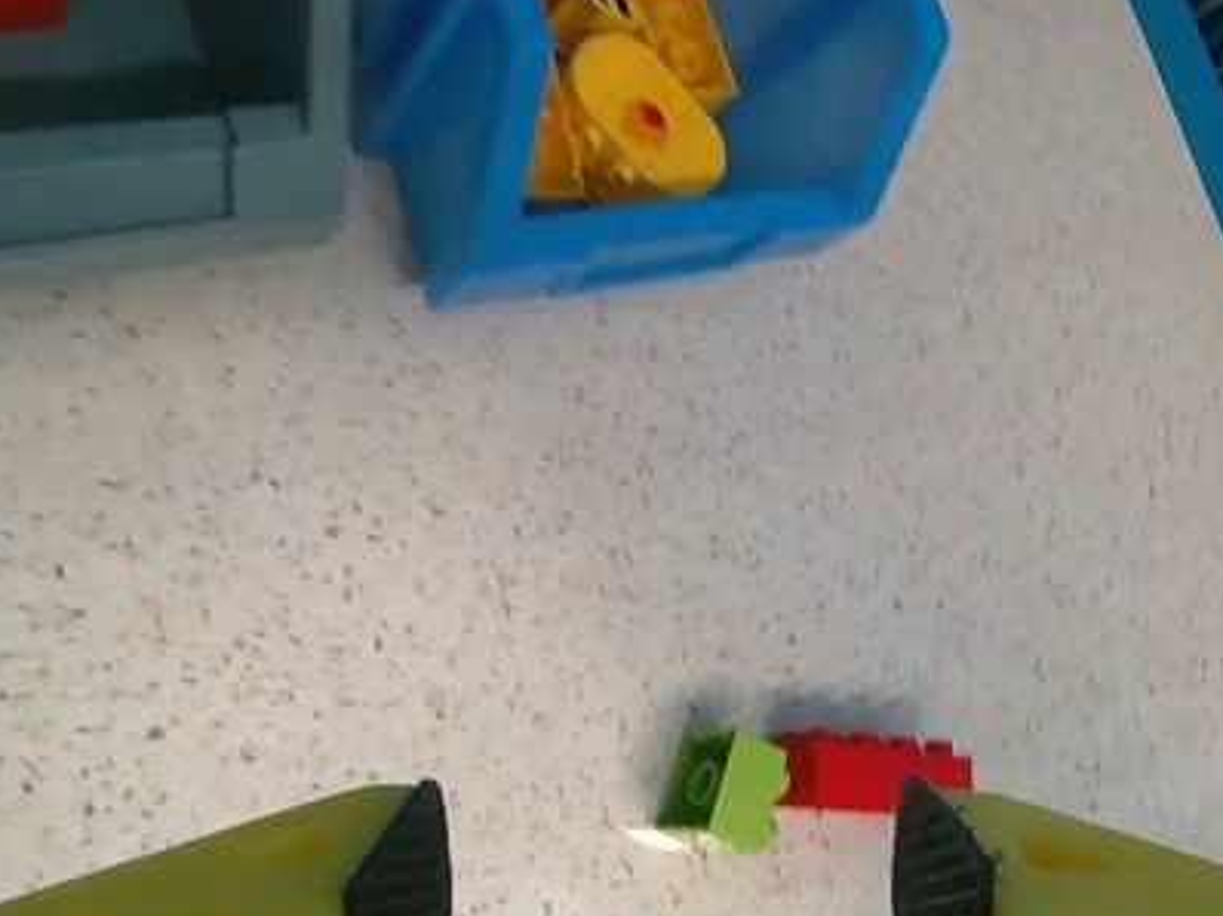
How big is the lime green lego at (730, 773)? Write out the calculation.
Real size ≈ 3.0 cm
Endpoints: (712, 837), (742, 737)
Size in the image = sqrt((742 - 712)^2 + (837 - 737)^2) = 104 px
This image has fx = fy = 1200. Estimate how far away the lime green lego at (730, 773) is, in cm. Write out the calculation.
Depth = focal length * real size / size in the image = 1200 * 3.0 / 104 = 34.6 cm
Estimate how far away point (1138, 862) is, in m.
0.074
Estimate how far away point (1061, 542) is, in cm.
48.9
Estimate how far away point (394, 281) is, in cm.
37.5
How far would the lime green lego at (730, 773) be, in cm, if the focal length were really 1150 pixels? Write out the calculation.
Depth = focal length * real size / size in the image = 1150 * 3.0 / 104 = 33.2 cm
